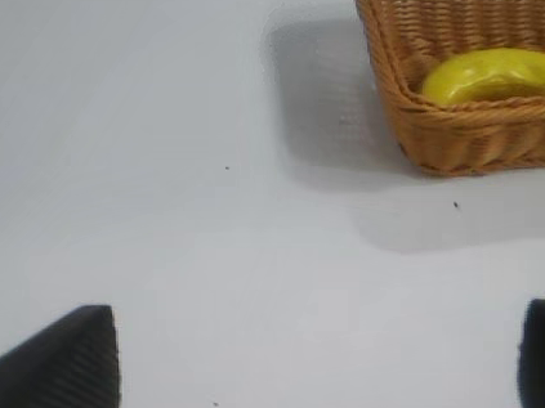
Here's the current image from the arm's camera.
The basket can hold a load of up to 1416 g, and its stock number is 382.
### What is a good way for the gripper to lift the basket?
Grip the rim and keep it level.

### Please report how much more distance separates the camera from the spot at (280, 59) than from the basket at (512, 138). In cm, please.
12.9 centimeters

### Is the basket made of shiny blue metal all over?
No, the basket is brown and woven, not shiny blue metal.

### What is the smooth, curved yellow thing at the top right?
It looks like a banana, either real or a toy.

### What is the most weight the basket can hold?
1416 g

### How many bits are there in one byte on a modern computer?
Eight bits

